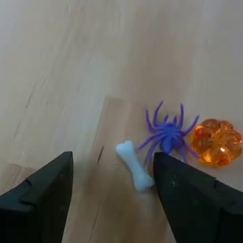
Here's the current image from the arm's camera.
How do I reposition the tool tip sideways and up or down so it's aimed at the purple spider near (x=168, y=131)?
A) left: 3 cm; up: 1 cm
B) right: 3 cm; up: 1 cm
B)

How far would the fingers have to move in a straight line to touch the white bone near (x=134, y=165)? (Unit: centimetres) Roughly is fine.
1 cm

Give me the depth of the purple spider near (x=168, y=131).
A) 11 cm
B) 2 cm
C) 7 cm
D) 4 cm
A)

